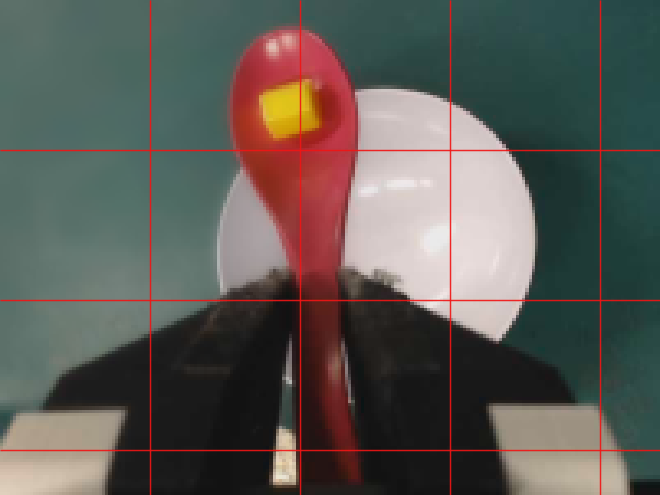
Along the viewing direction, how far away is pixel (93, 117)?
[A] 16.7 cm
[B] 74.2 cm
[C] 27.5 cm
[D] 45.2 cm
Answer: D
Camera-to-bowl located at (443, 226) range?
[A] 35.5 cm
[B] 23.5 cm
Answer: A
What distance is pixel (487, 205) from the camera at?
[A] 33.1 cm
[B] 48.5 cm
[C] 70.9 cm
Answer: A
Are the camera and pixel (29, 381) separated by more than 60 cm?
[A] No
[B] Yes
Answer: A
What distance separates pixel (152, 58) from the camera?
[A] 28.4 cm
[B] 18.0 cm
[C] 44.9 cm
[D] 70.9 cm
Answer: C
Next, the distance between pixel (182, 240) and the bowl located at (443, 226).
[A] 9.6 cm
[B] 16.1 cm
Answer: B
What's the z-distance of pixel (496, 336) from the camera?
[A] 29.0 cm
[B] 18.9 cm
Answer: A
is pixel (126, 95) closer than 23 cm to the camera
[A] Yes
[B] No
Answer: B
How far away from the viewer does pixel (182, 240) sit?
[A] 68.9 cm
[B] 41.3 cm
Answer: B
